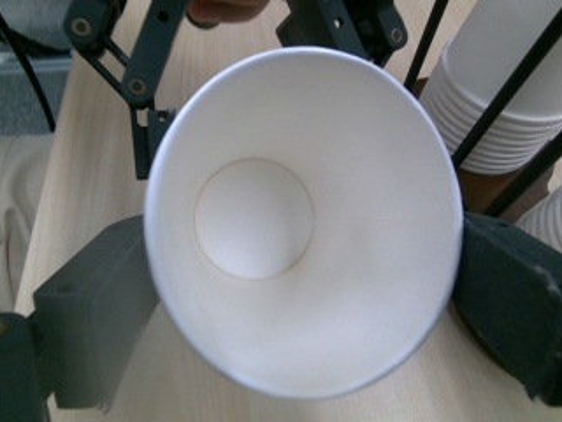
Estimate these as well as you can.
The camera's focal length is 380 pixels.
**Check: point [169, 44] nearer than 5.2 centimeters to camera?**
No

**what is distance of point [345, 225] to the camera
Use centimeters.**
12.1 centimeters

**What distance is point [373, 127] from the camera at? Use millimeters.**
91 millimeters

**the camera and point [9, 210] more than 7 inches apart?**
Yes

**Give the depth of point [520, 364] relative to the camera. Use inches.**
2.8 inches

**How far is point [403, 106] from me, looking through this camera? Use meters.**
0.082 meters

